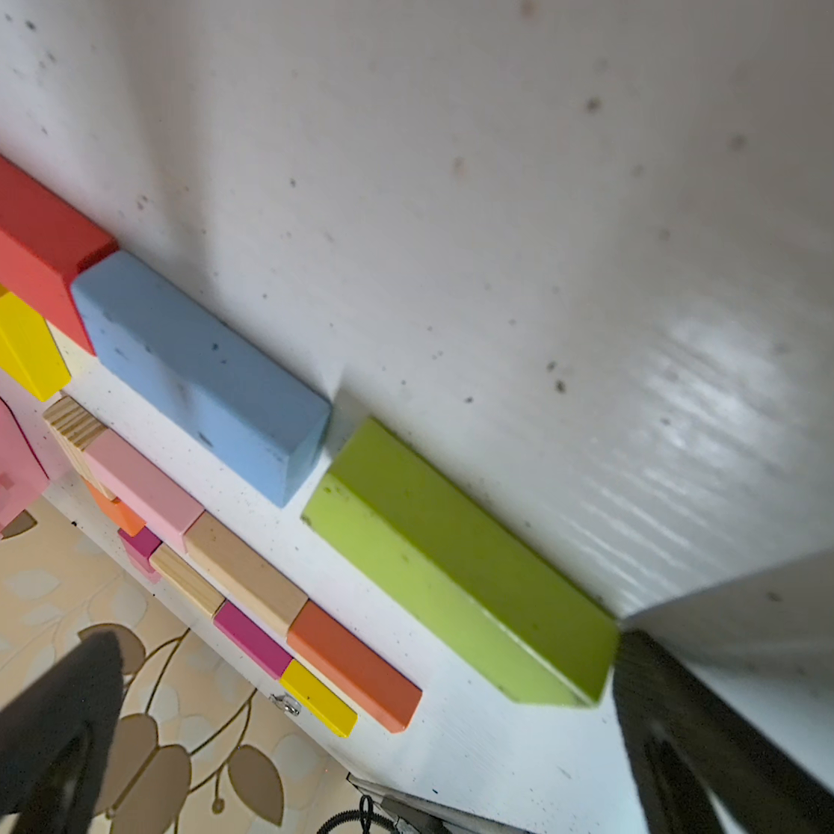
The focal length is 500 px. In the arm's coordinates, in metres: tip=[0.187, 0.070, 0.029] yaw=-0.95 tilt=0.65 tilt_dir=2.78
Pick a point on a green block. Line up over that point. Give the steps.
Green block: pixel (436, 551)
Where the gripper would land: (402, 599)
Gap right in the picture ≈ 0.003 m
Gap up in the picture ≈ 0.020 m
Picture right, in the arm's axes = (cos(yaw), sin(yaw)) = (cos(-0.95), sin(-0.95)) = (0.582, -0.813)
Picture up, in the arm's axes = (-sin(yaw), cos(yaw)) = (0.813, 0.582)
Move = gap right × picture right + gap up × picture up = 0.003 × (0.582, -0.813) + 0.020 × (0.813, 0.582) = (0.018, 0.009) m
New position = tip + move = (0.187, 0.070) + (0.018, 0.009) = (0.205, 0.079) m
Distance to move = √(0.018² + 0.009²) = 0.02012 m
Lined up to begin with (within 0.02 m)? 0.02012 ≥ 0.02, so no
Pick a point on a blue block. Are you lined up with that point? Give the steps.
Blue block: pixel (167, 346)
Where the gripper would land: (402, 599)
Gap right in the picture ≈ -0.059 m
Gap up in the picture ≈ 0.035 m
Picture right, in the arm's axes = (cos(yaw), sin(yaw)) = (cos(-0.95), sin(-0.95)) = (0.582, -0.813)
Picture up, in the arm's axes = (-sin(yaw), cos(yaw)) = (0.813, 0.582)
Move = gap right × picture right + gap up × picture up = -0.059 × (0.582, -0.813) + 0.035 × (0.813, 0.582) = (-0.006, 0.068) m
New position = tip + move = (0.187, 0.070) + (-0.006, 0.068) = (0.181, 0.138) m
Distance to move = √((-0.006)² + 0.068²) = 0.068 m
Lined up (within 0.02 m)? 0.068 ≥ 0.02, so no
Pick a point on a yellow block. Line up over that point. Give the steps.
Yellow block: pixel (311, 692)
Where the gripper would land: (402, 599)
Gap right in the picture ≈ -0.064 m
Gap up in the picture ≈ -0.279 m
Picture right, in the arm's axes = (cos(yaw), sin(yaw)) = (cos(-0.95), sin(-0.95)) = (0.582, -0.813)
Picture up, in the arm's axes = (-sin(yaw), cos(yaw)) = (0.813, 0.582)
Move = gap right × picture right + gap up × picture up = -0.064 × (0.582, -0.813) + (-0.279) × (0.813, 0.582) = (-0.264, -0.110) m
New position = tip + move = (0.187, 0.070) + (-0.264, -0.110) = (-0.077, -0.040) m
Distance to move = √((-0.264)² + (-0.110)²) = 0.286 m
Lined up to begin with (within 0.02 m)? 0.286 ≥ 0.02, so no
